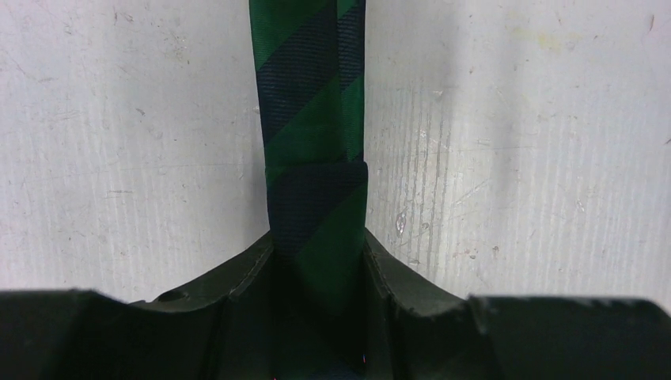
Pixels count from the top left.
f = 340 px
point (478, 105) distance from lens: 5.7 in
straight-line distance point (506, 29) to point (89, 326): 6.5 in
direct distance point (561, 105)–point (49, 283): 9.5 in
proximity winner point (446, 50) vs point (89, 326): point (89, 326)
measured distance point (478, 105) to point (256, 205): 4.1 in
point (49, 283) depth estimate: 6.1 in
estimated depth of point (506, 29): 5.5 in
